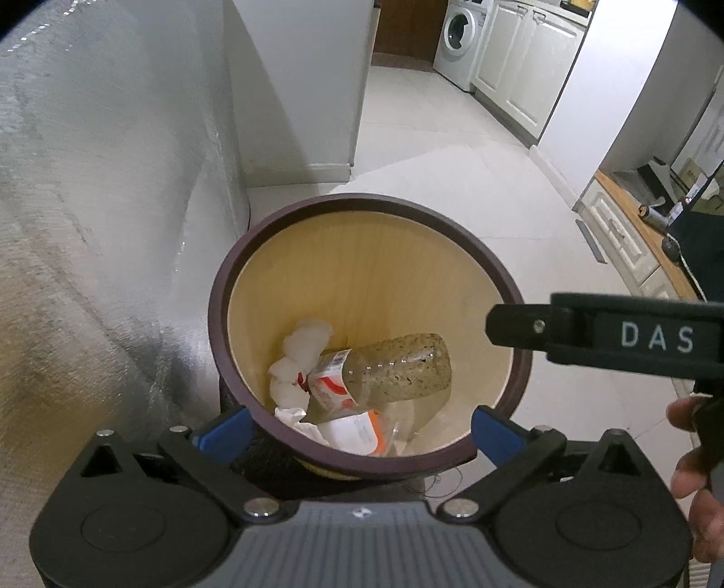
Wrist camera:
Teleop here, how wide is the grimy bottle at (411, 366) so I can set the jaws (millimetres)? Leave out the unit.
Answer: 68
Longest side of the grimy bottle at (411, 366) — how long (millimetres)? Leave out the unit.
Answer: 162
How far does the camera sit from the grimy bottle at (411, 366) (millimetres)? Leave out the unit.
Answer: 351
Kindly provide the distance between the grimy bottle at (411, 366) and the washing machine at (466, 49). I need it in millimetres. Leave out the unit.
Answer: 2583
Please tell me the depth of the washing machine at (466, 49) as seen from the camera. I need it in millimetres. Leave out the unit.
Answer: 1726
